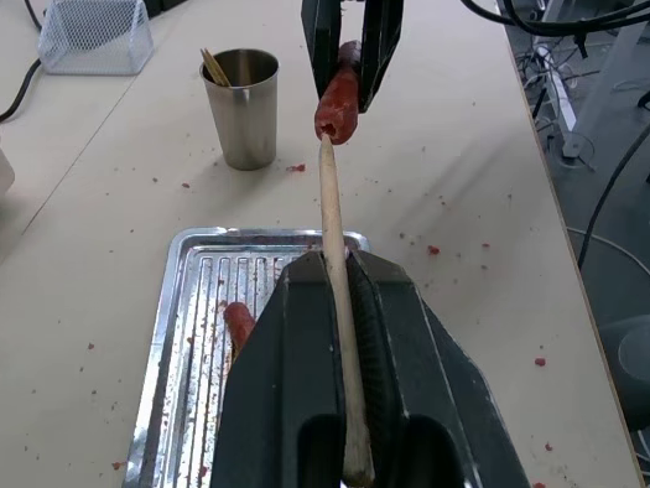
**Question:** Need depth of the skewer seen at column 332, row 211 from the camera.
**Answer:** Approximately 11.1 centimeters.

**Question:** What is the direct line distance between the skewer seen at column 332, row 211 and the surface at column 114, row 285?
**Answer:** 25.3 centimeters or so.

**Question:** How far from the camera would you say the metal cup seen at column 245, row 105 is?
**Answer:** The metal cup seen at column 245, row 105 sits about 35.7 centimeters away.

